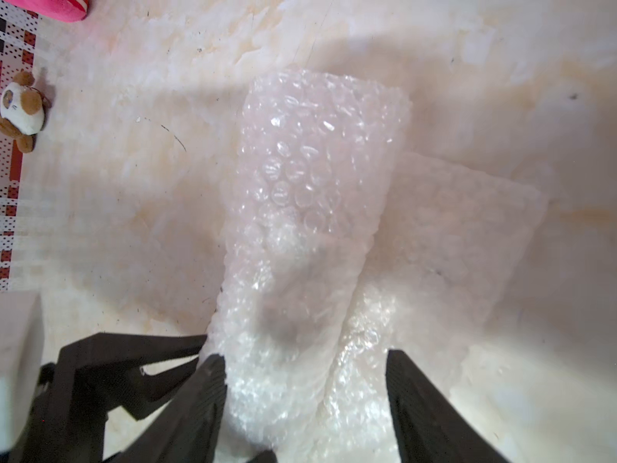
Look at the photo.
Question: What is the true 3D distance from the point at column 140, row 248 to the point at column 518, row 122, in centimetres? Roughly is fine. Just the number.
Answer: 31

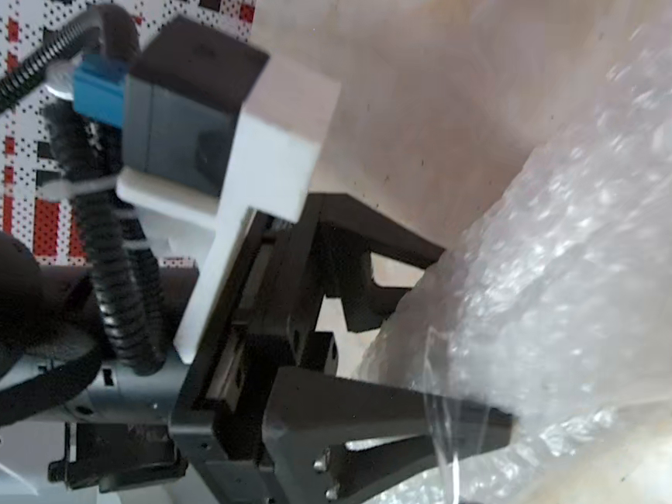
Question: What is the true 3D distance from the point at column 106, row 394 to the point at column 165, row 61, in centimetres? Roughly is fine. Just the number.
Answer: 12

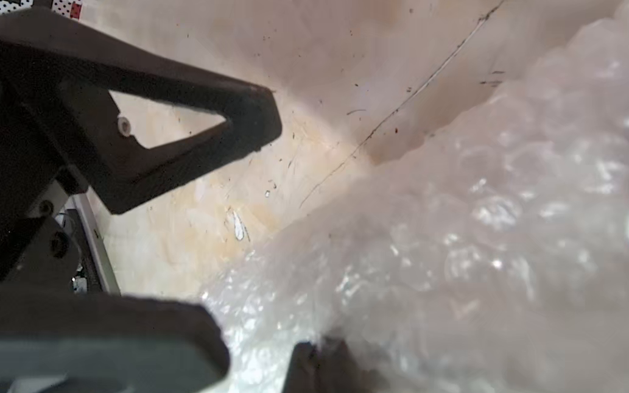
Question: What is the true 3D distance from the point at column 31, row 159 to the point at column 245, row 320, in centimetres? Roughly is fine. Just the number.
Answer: 8

